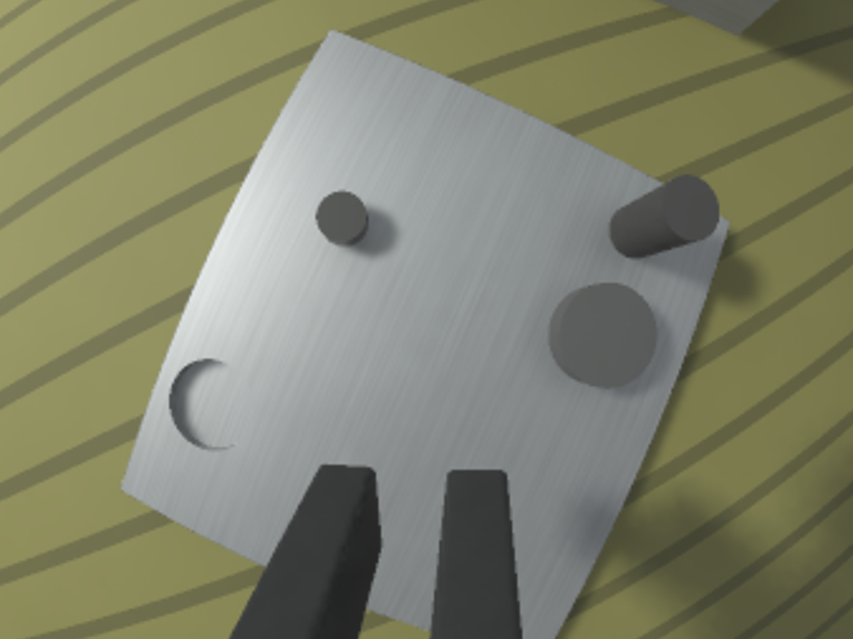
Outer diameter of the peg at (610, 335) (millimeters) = 29
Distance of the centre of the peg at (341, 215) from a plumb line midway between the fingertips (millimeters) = 61
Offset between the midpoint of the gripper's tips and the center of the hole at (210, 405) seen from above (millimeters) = 57
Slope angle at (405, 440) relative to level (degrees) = 0
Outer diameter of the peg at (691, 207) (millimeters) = 17
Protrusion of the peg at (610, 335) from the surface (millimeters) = 11
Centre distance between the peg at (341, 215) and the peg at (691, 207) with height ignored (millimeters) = 85
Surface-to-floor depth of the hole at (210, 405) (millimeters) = 5
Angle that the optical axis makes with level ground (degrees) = 87
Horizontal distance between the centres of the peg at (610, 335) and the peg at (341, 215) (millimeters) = 78
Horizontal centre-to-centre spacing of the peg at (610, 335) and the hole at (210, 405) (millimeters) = 113
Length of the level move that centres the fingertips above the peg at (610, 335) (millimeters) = 60
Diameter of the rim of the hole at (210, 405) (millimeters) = 27
